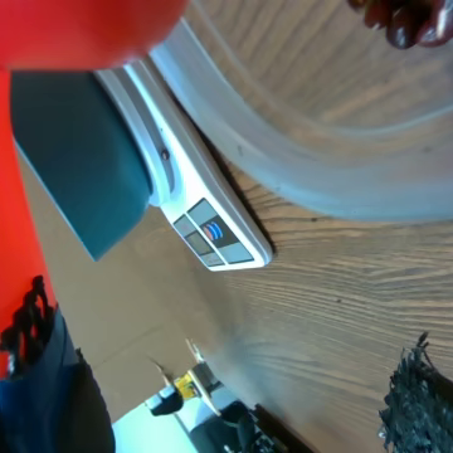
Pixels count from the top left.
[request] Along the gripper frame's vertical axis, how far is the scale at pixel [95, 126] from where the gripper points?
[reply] 0.8 in up
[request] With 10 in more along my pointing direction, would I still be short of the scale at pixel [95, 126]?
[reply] no
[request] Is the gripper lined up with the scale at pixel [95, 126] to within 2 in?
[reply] no
